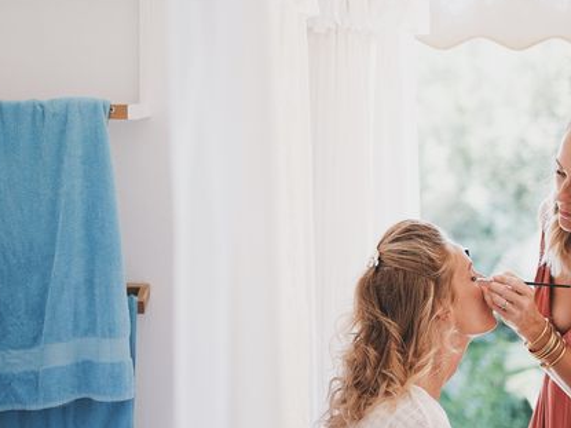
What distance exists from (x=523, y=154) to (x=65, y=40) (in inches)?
43.4

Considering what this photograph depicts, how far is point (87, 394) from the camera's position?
1.73 metres

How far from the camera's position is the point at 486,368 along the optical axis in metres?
2.23

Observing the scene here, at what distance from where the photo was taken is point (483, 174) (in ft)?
7.25

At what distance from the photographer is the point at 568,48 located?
7.15 ft

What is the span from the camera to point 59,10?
186cm

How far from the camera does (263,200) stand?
1.25m

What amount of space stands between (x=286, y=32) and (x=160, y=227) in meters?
0.66

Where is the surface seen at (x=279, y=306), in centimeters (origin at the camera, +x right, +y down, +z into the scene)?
(-1, 13, 127)

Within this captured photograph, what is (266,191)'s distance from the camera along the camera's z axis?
1.25m

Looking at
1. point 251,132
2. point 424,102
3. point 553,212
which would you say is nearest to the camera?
point 251,132

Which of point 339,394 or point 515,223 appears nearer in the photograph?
point 339,394

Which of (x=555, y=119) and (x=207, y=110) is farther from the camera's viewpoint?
(x=555, y=119)

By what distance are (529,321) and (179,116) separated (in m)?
0.62

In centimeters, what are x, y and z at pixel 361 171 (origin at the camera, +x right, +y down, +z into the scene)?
(15, -8, 180)

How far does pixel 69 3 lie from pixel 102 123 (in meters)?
0.29

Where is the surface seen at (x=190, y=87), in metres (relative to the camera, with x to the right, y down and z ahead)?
(-0.14, -0.19, 1.35)

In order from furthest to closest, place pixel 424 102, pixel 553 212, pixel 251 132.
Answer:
pixel 424 102 > pixel 553 212 > pixel 251 132

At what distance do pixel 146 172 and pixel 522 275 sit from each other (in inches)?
37.5

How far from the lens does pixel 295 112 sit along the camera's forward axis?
54.7 inches

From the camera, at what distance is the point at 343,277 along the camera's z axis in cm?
180

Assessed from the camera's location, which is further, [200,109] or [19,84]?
[19,84]

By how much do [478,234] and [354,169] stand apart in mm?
549
